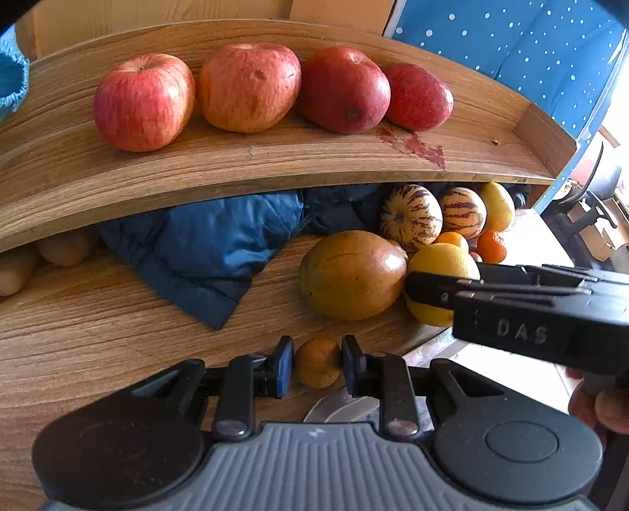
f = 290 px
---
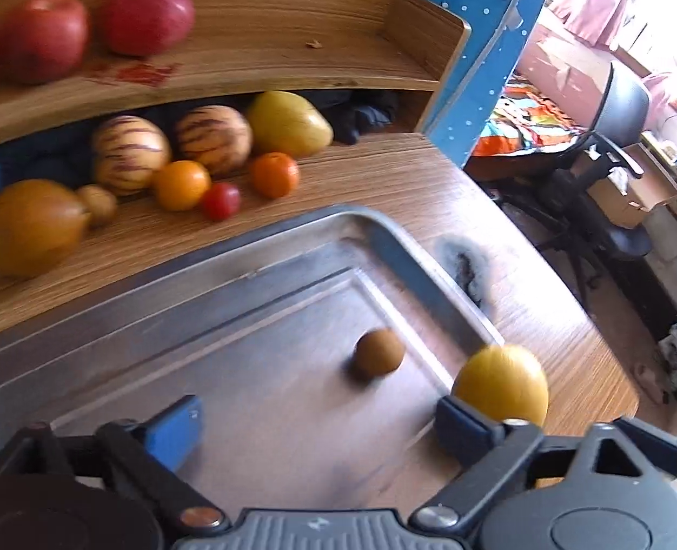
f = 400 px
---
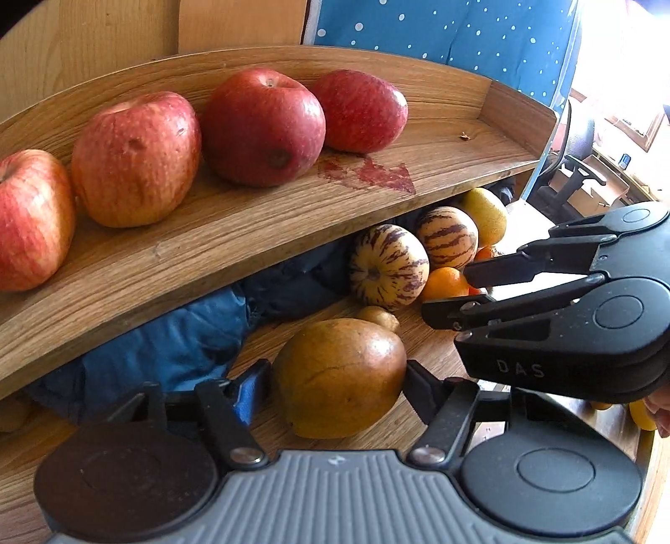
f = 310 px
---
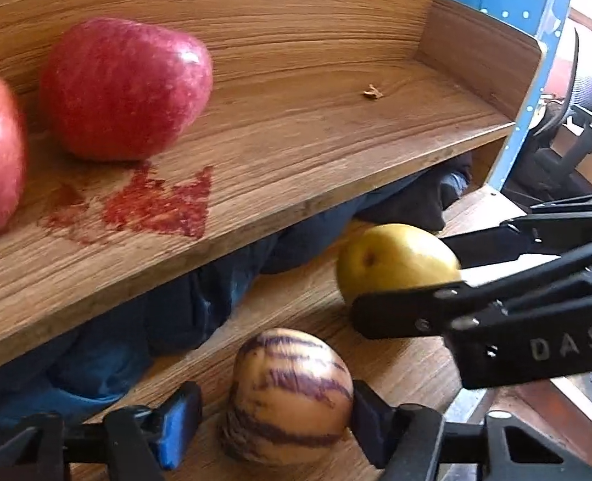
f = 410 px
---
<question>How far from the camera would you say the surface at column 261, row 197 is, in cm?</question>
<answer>15.3 cm.</answer>
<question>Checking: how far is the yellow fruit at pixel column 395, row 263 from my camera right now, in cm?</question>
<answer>16.8 cm.</answer>
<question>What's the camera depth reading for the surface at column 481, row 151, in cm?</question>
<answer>30.6 cm.</answer>
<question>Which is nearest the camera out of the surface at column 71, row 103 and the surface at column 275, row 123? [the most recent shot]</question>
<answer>The surface at column 71, row 103.</answer>
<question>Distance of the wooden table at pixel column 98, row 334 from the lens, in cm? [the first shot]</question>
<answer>14.3 cm.</answer>
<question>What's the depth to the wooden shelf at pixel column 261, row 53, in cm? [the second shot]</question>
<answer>28.8 cm.</answer>
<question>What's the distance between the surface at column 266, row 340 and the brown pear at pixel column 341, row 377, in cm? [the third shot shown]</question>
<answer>7.8 cm.</answer>
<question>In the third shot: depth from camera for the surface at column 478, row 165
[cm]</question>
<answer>24.0 cm.</answer>
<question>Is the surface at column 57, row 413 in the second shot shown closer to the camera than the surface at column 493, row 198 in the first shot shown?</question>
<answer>Yes.</answer>
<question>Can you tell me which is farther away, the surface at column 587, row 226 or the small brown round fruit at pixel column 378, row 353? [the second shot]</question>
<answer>The surface at column 587, row 226.</answer>
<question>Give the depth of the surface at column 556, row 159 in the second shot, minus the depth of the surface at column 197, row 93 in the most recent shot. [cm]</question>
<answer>134.4 cm.</answer>
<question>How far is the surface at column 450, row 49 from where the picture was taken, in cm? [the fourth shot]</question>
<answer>29.9 cm.</answer>
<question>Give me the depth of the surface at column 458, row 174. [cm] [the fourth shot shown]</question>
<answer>28.3 cm.</answer>
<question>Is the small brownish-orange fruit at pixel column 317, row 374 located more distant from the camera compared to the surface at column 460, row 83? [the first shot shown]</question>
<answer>No.</answer>
